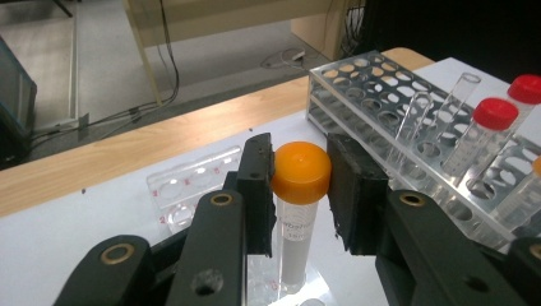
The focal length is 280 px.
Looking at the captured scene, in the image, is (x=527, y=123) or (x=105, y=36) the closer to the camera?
(x=527, y=123)

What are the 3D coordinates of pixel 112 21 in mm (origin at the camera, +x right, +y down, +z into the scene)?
(-1443, -1212, 2518)

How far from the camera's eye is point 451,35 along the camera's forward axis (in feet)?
3.53

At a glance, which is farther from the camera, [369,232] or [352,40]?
[352,40]

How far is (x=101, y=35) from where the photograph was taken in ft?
7.51

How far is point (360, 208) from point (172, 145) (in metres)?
0.33

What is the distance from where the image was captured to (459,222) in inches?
8.40

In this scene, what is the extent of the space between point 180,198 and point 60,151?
1465mm

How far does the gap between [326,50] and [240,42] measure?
68.9 centimetres

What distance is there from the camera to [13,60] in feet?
4.60

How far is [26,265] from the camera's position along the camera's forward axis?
23.8 centimetres

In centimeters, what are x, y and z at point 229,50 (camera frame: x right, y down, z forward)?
(-30.7, -76.6, 205.9)

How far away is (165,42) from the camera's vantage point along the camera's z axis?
4.345ft

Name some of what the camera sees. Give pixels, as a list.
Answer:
- orange-capped clear plastic tube (300,211)

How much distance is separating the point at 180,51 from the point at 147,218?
2.04 metres

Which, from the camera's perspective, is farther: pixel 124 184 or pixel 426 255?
pixel 124 184

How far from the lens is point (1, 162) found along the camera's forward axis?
113.1cm

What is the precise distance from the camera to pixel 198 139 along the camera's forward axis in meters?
0.38
